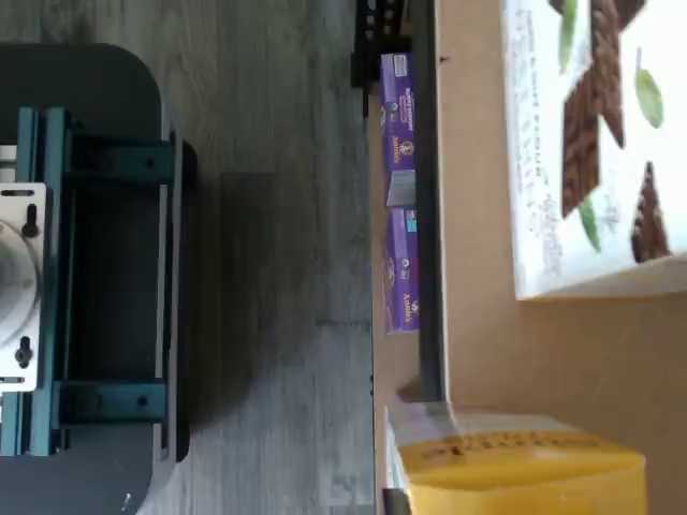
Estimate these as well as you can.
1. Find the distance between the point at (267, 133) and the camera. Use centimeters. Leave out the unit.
103.1
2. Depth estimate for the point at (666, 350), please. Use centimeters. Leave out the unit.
26.4
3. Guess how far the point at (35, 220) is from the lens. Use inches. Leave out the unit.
23.4
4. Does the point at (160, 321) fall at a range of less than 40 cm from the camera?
no
